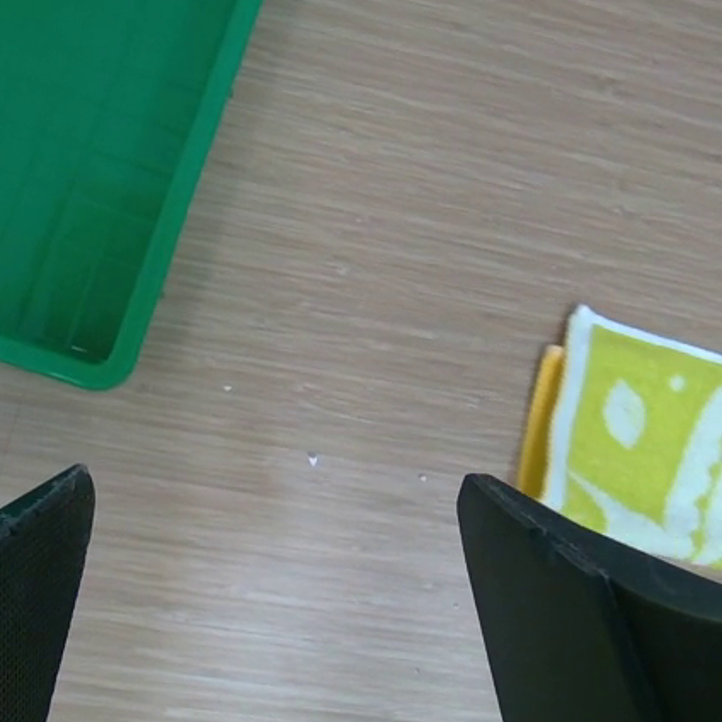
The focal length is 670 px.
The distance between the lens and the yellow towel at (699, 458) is 41.2 centimetres.
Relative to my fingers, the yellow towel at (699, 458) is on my right.
